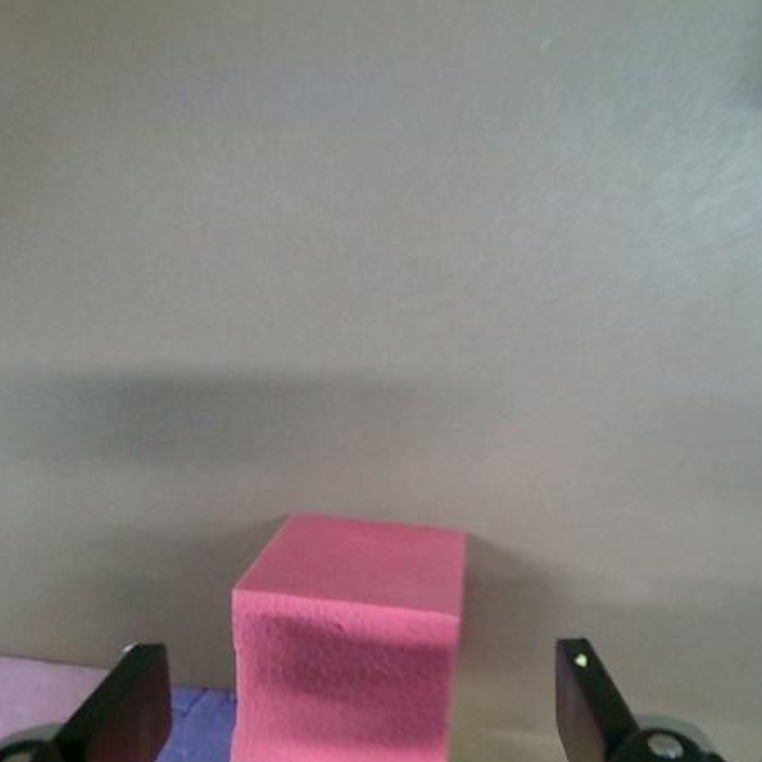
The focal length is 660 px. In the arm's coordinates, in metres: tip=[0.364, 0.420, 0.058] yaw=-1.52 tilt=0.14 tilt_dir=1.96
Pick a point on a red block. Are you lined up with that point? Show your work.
Red block: pixel (348, 603)
Spot straight below the gripper: (364, 648)
Error right in the image ~ -0.003 m
Error up in the image ~ 0.012 m
Image right, in the arm's axes = (cos(yaw), sin(yaw)) = (cos(-1.52), sin(-1.52)) = (0.051, -0.999)
Image up, in the arm's axes = (-sin(yaw), cos(yaw)) = (0.999, 0.051)
Move = error right * image right + error up * image up = -0.003 * (0.051, -0.999) + 0.012 * (0.999, 0.051) = (0.012, 0.004) m
New position = tip + move = (0.364, 0.420) + (0.012, 0.004) = (0.376, 0.424) m
Distance to move = sqrt(0.012**2 + 0.004**2) = 0.013 m
Lined up (within 0.02 m)? 0.013 < 0.02, so yes
